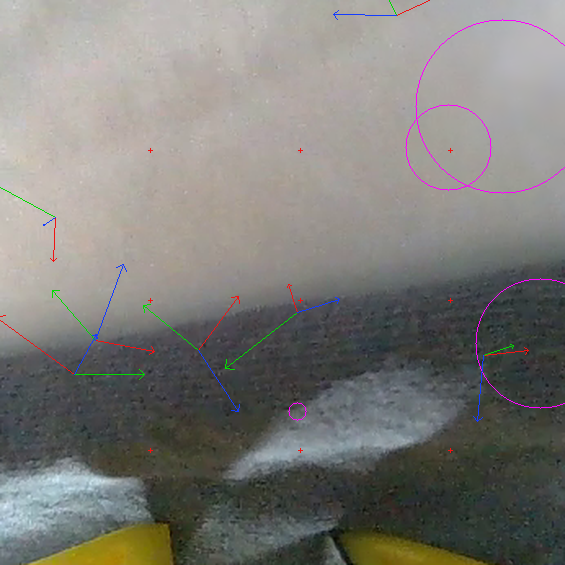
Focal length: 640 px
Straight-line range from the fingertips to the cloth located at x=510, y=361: 4.7 cm.
